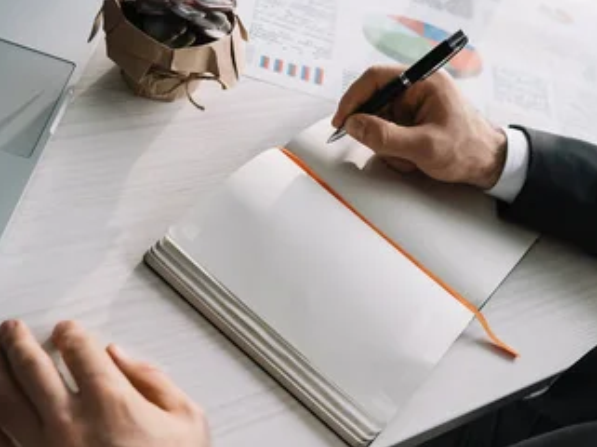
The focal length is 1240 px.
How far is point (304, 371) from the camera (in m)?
0.75
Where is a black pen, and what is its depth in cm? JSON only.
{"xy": [408, 79], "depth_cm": 87.1}
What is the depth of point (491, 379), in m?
0.80
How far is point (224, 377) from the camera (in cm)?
74.2
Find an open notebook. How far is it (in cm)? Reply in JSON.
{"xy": [339, 274], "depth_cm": 79.4}
